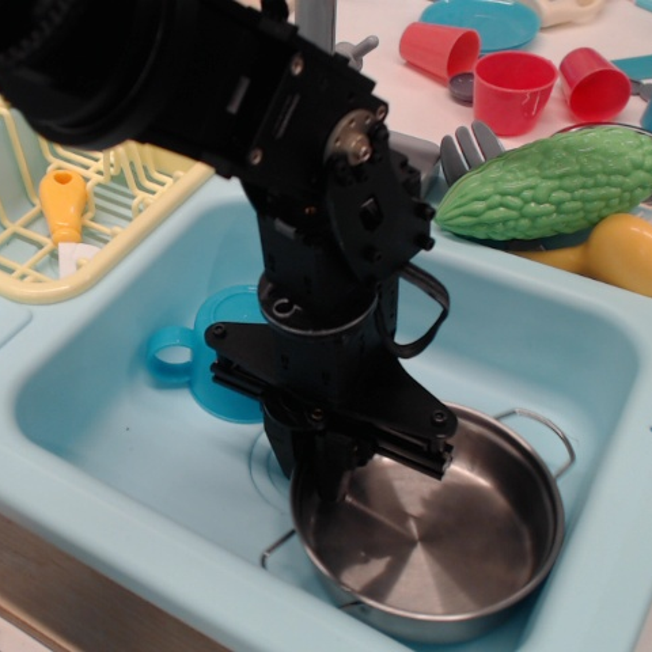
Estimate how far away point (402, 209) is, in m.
0.244
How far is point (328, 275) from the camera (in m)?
0.247
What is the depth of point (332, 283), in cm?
25.1
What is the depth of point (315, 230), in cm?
24.2
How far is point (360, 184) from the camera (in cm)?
22.1
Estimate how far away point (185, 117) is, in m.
0.176
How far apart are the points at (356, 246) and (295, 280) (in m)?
0.030
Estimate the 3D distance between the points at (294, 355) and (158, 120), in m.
0.133
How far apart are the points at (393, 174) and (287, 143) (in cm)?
4.8
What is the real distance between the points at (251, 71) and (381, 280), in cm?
9.3
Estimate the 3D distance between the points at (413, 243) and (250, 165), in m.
0.085
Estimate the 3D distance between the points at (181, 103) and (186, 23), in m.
0.027
